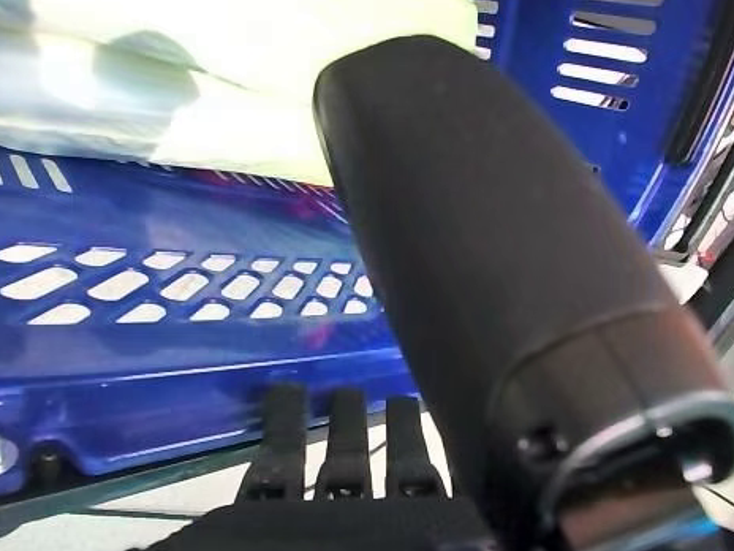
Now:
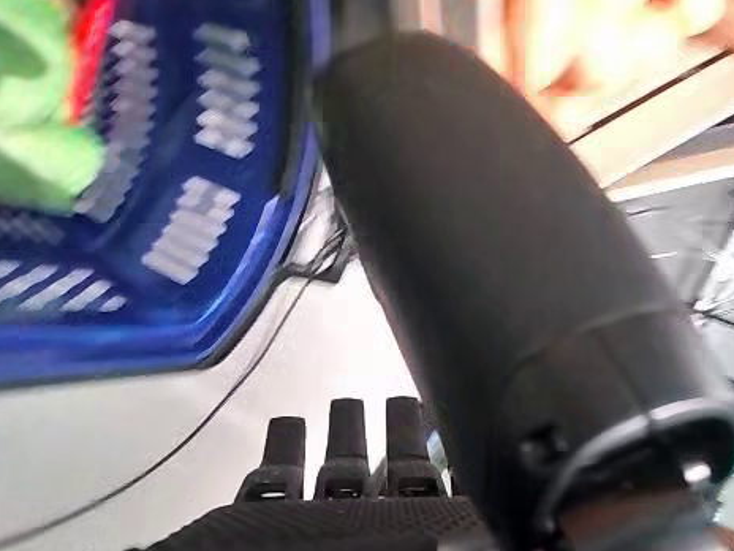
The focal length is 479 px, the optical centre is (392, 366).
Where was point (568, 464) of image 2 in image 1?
on the gripper
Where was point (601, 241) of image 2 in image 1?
on the gripper
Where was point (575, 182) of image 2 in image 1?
on the gripper
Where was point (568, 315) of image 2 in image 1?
on the gripper
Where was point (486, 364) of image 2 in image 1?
on the gripper
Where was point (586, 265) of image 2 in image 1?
on the gripper
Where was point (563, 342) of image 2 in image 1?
on the gripper
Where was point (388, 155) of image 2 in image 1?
on the gripper
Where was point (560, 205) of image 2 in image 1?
on the gripper
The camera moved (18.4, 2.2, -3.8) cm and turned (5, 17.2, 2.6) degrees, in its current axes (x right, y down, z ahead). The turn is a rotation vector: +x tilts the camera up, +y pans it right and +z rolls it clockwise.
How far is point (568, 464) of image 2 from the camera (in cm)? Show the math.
In image 1: it moves with the camera, so can't triangulate
Depth ~ 5.3 cm
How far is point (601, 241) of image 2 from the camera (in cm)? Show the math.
In image 1: it moves with the camera, so can't triangulate
Depth ~ 6.0 cm
